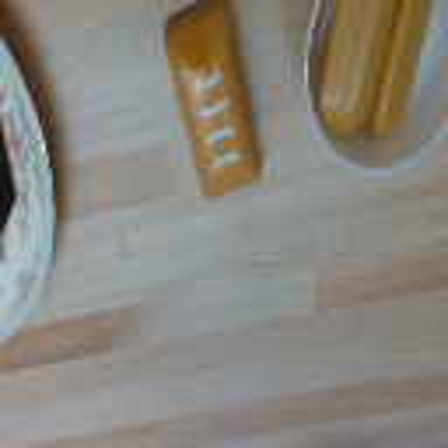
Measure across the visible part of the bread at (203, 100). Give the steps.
True size ~ 4.8 cm
Opposite edges: (180, 105), (245, 91)
Size in the image = sqrt((245 - 180)**2 + (105 - 91)**2) = 66 px
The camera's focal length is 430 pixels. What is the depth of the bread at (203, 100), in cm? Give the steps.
Distance from the camera = focal length * true size / size in the image = 430 * 4.8 / 66 = 31.3 cm
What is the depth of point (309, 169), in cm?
35.2
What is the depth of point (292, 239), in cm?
37.4
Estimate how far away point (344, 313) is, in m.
0.399
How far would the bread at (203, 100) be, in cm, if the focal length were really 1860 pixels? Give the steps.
Distance from the camera = focal length * true size / size in the image = 1860 * 4.8 / 66 = 135.3 cm
